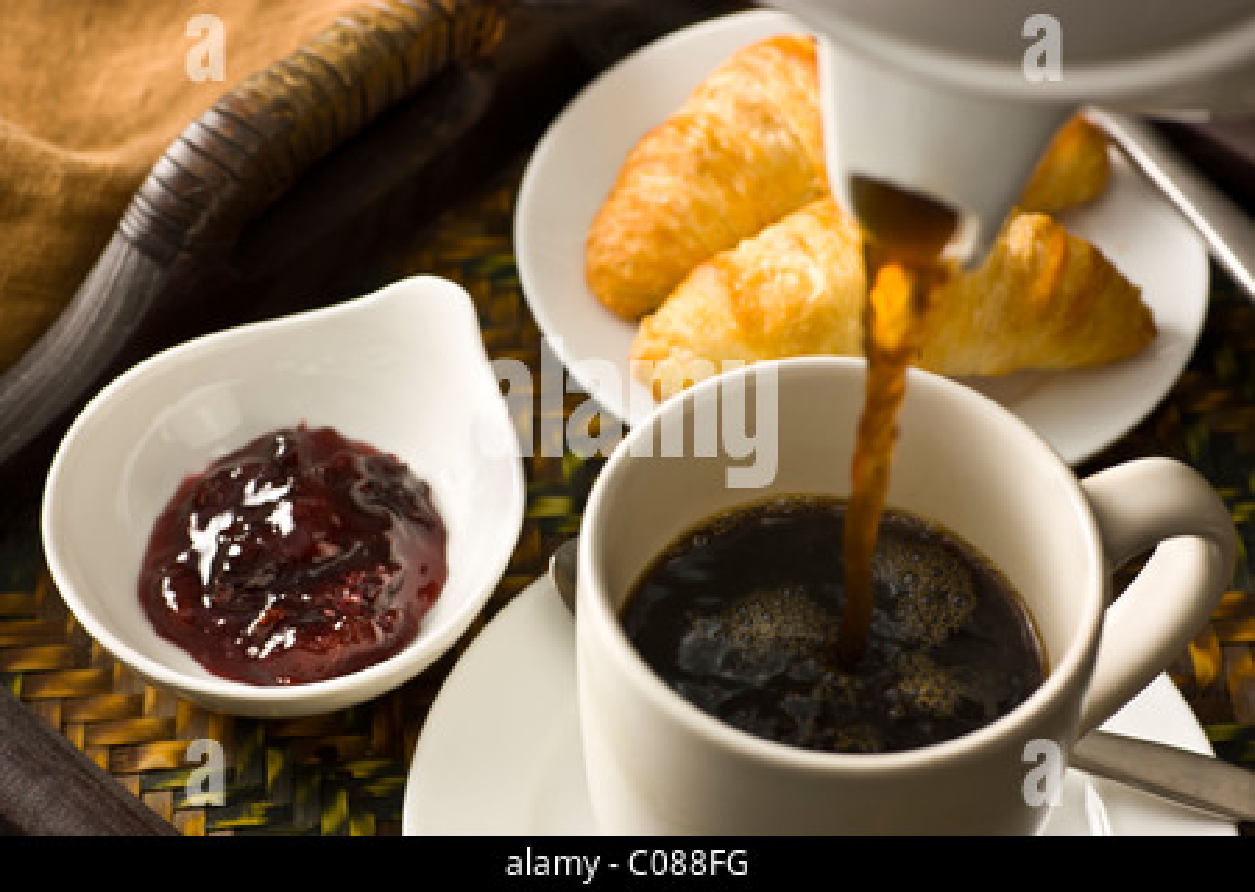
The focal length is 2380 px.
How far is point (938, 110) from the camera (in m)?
0.336
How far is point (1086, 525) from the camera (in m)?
0.396
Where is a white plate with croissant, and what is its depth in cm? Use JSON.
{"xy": [779, 263], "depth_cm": 53.3}
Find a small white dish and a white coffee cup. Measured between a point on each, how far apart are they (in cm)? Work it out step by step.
Small white dish: at (542, 756), depth ~ 44.9 cm
White coffee cup: at (941, 486), depth ~ 42.7 cm
Difference in the image plane ~ 8.9 cm
Depth difference = 44.9 - 42.7 = 2.2 cm
Total distance = sqrt(difference in the image plane**2 + depth difference**2) = sqrt(8.9**2 + 2.2**2) = 9.2 cm
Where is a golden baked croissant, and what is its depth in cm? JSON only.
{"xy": [829, 299], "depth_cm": 52.6}
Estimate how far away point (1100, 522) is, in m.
0.397
